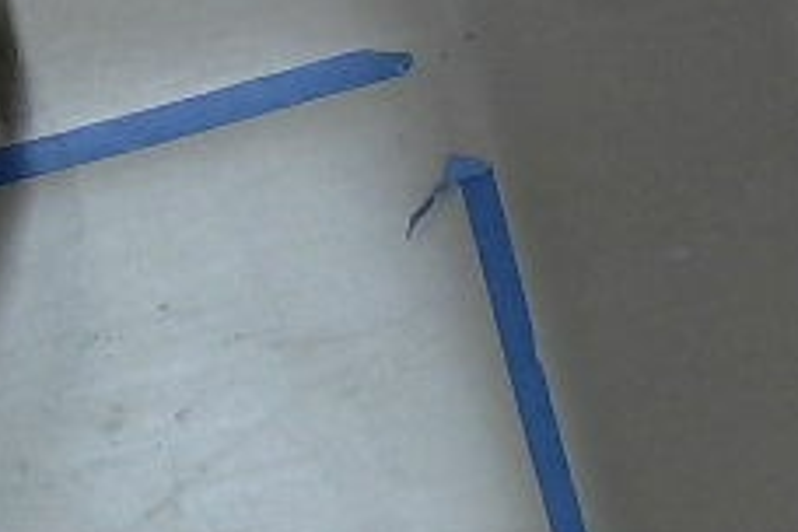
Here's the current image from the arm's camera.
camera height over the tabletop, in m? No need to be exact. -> 0.44 metres
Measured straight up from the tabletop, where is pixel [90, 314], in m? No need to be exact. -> 0.00 metres
